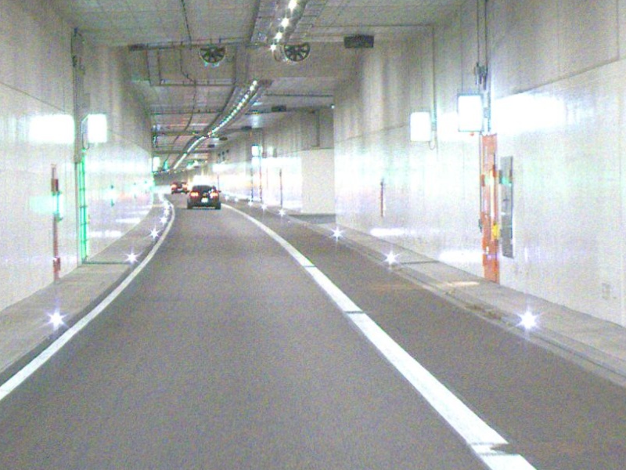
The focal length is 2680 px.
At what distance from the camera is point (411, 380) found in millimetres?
21937

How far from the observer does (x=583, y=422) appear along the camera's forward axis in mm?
17843

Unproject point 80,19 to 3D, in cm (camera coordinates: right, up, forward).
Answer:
(-420, 384, 4830)

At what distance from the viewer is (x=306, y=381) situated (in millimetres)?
21805

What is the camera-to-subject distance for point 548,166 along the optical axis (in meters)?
40.8

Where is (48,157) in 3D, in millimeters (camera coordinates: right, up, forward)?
(-3965, 1157, 40273)

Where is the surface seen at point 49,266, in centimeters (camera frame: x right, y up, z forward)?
(-385, -46, 3906)

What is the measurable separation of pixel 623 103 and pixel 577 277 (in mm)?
5110

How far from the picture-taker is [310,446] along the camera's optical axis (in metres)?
16.3

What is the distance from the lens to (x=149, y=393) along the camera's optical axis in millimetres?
20542

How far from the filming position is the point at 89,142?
50763mm

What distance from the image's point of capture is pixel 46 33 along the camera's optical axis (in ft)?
130

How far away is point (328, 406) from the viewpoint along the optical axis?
1929 cm
